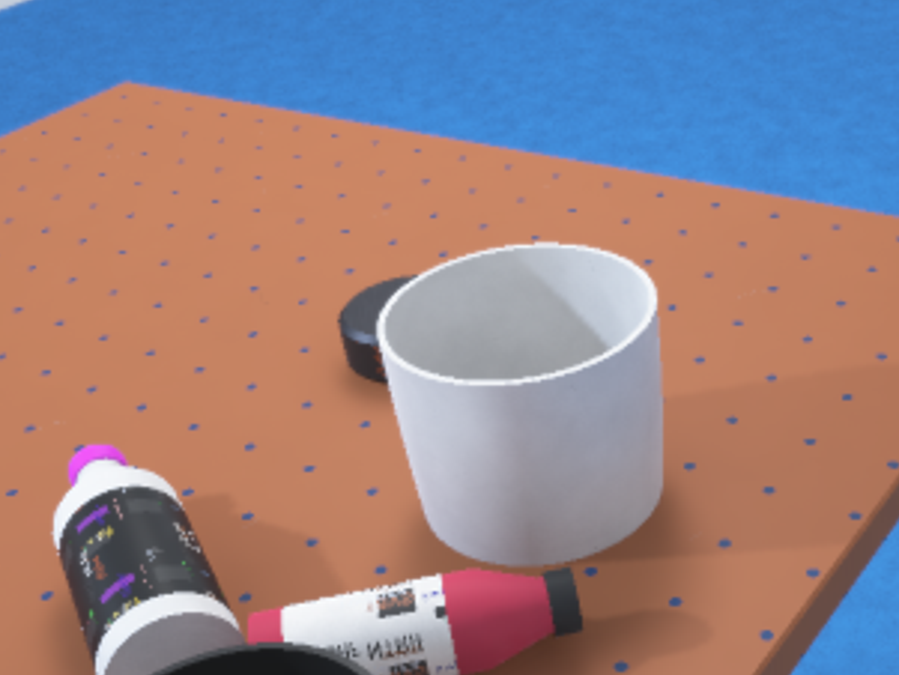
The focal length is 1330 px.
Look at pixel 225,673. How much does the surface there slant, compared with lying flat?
89 deg
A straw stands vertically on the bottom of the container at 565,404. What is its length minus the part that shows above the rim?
0.11 metres
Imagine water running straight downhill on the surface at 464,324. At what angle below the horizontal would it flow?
88 deg
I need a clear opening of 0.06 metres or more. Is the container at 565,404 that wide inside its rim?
yes
